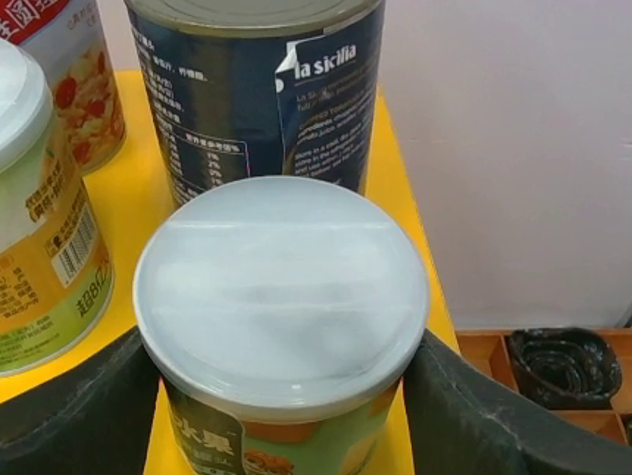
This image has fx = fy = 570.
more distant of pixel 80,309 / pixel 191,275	pixel 80,309
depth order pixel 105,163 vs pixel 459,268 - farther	pixel 459,268
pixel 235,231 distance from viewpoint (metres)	0.132
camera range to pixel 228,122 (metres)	0.155
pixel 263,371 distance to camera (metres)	0.108
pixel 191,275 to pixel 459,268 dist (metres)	0.476
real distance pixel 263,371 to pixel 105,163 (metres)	0.189
